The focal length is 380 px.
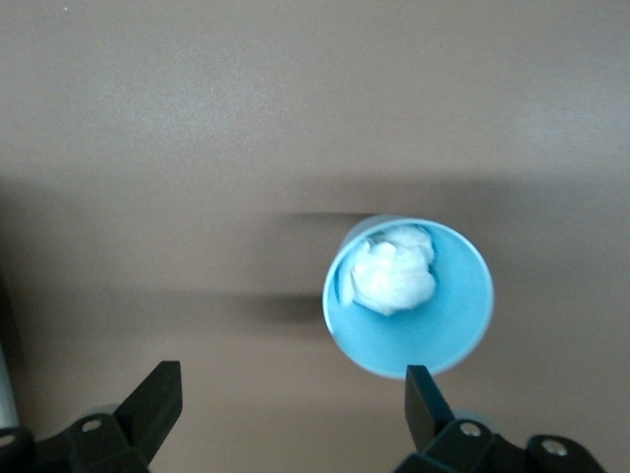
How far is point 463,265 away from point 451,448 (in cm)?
12.5

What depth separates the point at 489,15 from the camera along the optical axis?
22.2cm

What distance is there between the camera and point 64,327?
0.27 metres

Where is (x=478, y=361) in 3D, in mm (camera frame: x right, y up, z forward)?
(114, -85, 269)

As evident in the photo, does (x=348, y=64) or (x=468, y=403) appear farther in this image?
(x=468, y=403)

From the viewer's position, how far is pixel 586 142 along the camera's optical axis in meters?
0.24

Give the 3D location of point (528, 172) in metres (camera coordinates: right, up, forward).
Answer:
(0.133, 0.043, 0.241)

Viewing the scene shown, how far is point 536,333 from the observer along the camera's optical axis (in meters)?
0.26

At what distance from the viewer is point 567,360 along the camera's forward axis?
0.27 m

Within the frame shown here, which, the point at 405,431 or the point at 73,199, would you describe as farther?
the point at 405,431

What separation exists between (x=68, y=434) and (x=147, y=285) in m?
0.17

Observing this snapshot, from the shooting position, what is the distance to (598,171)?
240 millimetres

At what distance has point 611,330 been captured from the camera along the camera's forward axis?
0.859ft

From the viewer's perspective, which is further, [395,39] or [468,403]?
[468,403]

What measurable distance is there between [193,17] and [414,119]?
147mm

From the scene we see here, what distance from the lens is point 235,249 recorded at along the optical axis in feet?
0.84

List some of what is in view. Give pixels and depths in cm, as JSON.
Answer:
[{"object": "paler cup", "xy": [409, 297], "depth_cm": 22.1}]

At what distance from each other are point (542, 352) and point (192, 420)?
260mm
